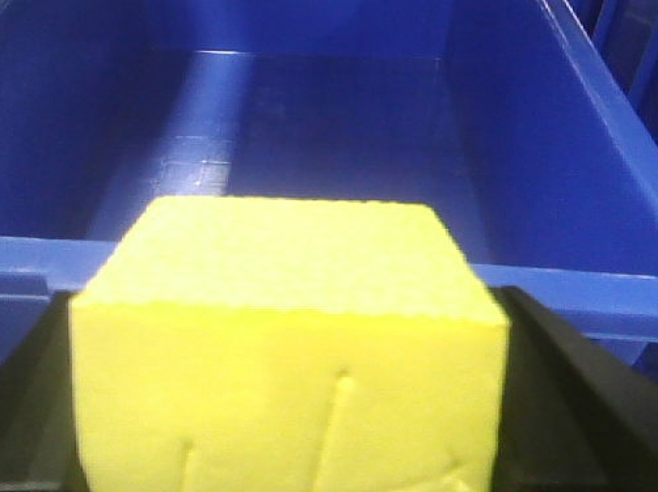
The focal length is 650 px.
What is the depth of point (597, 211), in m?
0.306
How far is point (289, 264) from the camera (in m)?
0.083
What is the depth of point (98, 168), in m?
0.524
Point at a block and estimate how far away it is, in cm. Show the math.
Position in the image: (266, 344)
Edge pixels: (71, 344), (506, 344)
Size in pixels = 506 − 71 = 435 px
True size ≈ 5.0 cm
Depth = focal length × true size ÷ size in pixels = 650 × 5.0 ÷ 435 = 7.5 cm
